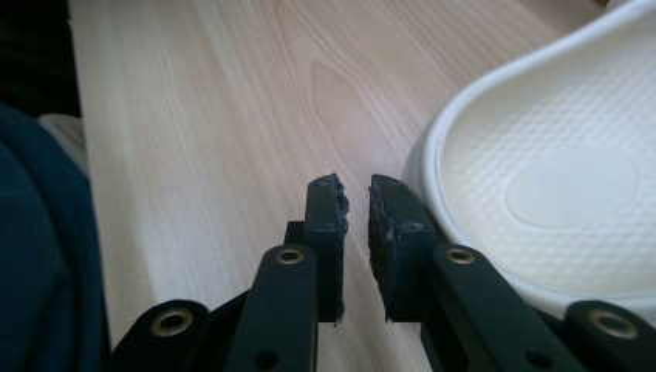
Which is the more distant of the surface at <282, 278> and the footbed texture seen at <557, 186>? That's the footbed texture seen at <557, 186>.
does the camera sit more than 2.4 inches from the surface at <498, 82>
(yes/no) yes
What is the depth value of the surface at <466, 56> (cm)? I'd estimate 16.9 centimetres.
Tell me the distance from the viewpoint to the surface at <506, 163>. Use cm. Around 13.3 centimetres.
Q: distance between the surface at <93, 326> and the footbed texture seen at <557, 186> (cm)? Approximately 19.4 centimetres.
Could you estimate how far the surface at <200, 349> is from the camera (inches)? I'd estimate 2.1 inches.
